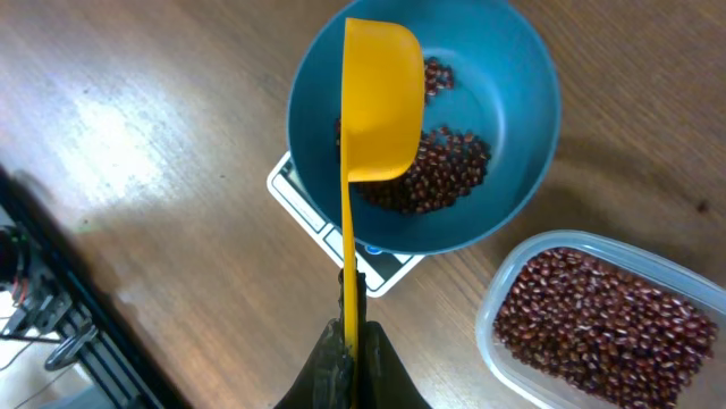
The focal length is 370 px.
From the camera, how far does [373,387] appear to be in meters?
0.061

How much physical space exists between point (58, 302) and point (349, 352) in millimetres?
479

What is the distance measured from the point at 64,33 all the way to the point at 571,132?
1.795 ft

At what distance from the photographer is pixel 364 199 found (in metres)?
0.293

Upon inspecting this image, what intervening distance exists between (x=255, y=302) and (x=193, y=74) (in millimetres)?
246

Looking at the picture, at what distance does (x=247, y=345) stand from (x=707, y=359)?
0.379 metres

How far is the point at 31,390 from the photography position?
458mm

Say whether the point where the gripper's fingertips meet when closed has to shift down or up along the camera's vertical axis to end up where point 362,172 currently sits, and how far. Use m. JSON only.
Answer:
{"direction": "up", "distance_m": 0.047}

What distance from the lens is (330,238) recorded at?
33.6 centimetres

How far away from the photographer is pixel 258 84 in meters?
0.364

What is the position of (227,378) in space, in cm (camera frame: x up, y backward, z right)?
(-18.7, -39.3, -14.2)

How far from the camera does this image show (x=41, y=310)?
412mm

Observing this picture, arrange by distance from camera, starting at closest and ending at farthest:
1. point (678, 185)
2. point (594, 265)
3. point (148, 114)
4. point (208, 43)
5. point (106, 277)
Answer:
1. point (594, 265)
2. point (678, 185)
3. point (208, 43)
4. point (148, 114)
5. point (106, 277)

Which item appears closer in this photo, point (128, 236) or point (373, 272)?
point (373, 272)

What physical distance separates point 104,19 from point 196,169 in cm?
20.4

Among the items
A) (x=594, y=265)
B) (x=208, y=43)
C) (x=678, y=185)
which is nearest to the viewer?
(x=594, y=265)

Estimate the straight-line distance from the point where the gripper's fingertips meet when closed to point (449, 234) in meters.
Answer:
0.159

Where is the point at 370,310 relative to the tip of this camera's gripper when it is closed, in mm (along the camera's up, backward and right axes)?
(-65, -252, 10)

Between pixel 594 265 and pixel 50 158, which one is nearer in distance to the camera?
pixel 594 265

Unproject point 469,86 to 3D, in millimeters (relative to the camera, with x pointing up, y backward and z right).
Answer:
(88, -275, 82)

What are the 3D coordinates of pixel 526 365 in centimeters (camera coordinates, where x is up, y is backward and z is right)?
(-11.8, -26.9, 12.3)

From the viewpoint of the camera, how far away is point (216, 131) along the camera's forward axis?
379mm

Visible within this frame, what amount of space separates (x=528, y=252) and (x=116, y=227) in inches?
16.92

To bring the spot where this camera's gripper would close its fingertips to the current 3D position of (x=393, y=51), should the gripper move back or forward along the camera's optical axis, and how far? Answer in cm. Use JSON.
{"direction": "forward", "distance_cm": 3.4}

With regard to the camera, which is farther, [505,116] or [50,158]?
[50,158]

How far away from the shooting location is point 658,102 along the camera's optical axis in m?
0.279

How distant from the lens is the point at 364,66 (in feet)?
0.415
